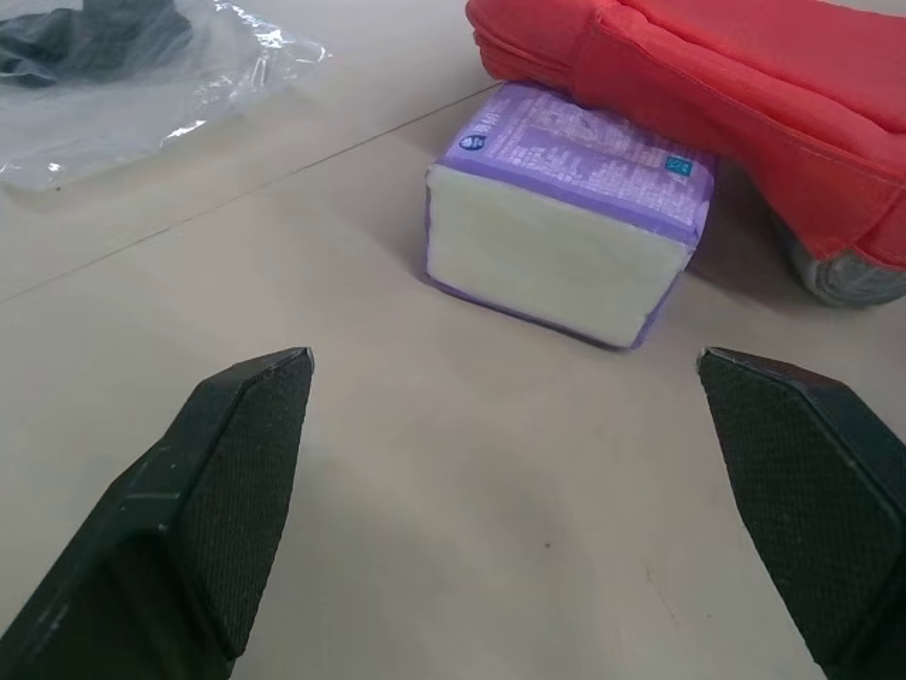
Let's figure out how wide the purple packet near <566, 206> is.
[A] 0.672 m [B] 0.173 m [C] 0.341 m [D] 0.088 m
[D] 0.088 m
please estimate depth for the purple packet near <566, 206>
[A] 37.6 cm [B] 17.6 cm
[B] 17.6 cm
